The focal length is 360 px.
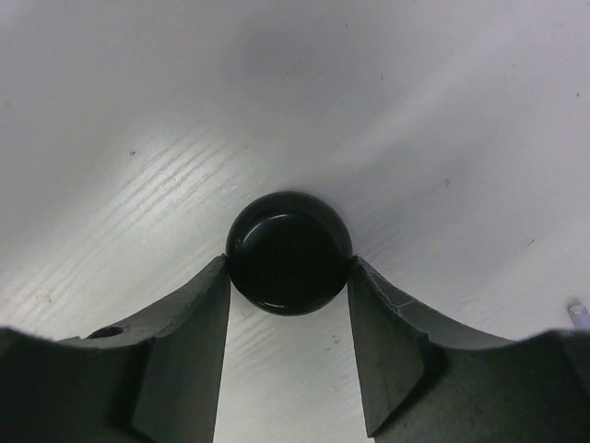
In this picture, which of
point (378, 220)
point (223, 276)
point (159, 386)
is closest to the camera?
point (159, 386)

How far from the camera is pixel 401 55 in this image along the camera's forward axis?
0.442 feet

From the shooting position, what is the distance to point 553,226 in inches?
5.70

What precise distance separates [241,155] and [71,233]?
8.0 centimetres

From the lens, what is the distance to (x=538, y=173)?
14.1 cm

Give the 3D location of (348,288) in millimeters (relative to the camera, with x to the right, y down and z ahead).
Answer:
(21, 25, 138)

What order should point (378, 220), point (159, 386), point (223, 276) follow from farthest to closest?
point (378, 220), point (223, 276), point (159, 386)

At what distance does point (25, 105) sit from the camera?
14.3 cm

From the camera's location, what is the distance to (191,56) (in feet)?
0.450

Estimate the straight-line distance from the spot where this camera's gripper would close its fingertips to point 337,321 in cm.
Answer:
3.3

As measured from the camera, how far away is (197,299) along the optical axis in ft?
0.318

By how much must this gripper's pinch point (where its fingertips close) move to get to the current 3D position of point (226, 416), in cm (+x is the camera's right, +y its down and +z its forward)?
(-3.0, 7.3, 1.6)

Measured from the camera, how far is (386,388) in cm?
8.4

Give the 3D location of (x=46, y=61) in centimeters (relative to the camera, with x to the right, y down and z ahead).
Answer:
(-9.7, -6.3, 13.9)

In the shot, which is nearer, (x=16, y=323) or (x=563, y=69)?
(x=563, y=69)

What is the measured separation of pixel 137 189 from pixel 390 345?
11.7 centimetres

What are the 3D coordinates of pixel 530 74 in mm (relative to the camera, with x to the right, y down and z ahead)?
(89, -56, 134)

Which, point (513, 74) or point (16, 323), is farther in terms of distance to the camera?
point (16, 323)

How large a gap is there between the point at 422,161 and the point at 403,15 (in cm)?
5.4

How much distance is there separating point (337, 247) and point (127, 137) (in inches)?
3.71

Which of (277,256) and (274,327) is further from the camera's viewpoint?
(274,327)

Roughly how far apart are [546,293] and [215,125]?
0.154 metres

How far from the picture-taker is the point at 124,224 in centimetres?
15.0

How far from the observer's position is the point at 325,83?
0.451ft

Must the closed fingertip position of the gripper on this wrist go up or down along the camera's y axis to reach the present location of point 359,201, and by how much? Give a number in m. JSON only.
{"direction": "up", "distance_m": 0.025}

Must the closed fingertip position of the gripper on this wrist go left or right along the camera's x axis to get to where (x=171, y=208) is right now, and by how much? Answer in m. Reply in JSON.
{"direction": "left", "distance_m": 0.049}

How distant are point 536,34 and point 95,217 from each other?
187 millimetres
